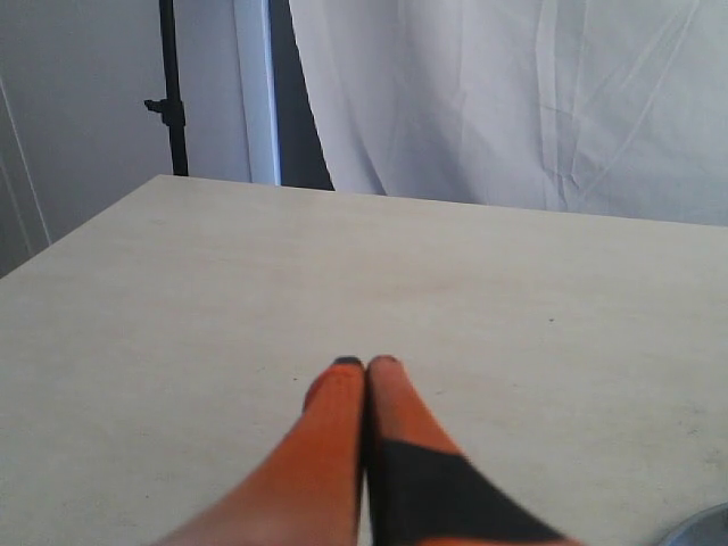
**Question:** Determine whether the spot at [454, 32] or the spot at [79, 330] is closer to the camera.
**Answer:** the spot at [79, 330]

**Question:** how far away is the bare pale table at pixel [513, 297] from the spot at [160, 424]
**Answer:** approx. 303 mm

**Question:** I'm wondering how far the spot at [307, 304] is from the spot at [390, 493].
**Answer:** approx. 411 mm

